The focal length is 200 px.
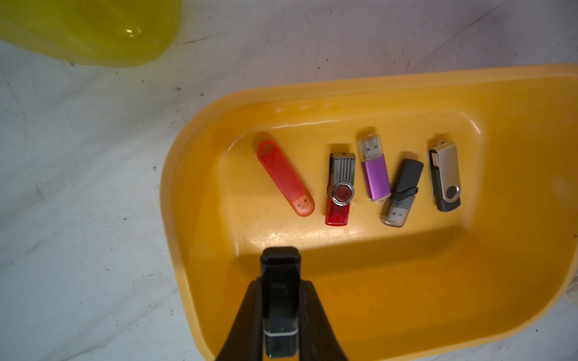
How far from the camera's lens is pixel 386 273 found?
189 millimetres

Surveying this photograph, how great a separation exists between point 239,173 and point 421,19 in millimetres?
167

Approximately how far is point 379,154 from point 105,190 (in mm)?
206

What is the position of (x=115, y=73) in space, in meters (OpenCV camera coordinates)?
(-0.111, -0.064, 0.132)

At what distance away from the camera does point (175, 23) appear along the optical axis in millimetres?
128

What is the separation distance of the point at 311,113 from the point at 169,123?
0.331 feet

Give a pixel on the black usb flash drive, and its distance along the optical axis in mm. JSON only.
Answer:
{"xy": [281, 265], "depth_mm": 84}

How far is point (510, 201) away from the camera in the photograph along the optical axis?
0.165 meters

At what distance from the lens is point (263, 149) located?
15.1cm

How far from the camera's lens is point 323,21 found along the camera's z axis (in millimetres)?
139

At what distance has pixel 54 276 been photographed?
16.1 centimetres

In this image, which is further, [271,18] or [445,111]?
[445,111]

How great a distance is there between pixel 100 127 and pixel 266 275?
14.8cm

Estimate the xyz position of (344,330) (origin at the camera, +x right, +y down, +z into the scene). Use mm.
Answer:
(44, 107, 151)

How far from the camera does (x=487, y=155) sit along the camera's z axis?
0.170m

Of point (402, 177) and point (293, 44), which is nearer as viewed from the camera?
point (293, 44)

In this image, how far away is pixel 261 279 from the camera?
3.34 inches

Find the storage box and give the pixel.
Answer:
[407, 94]

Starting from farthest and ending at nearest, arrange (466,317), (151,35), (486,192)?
(486,192), (466,317), (151,35)
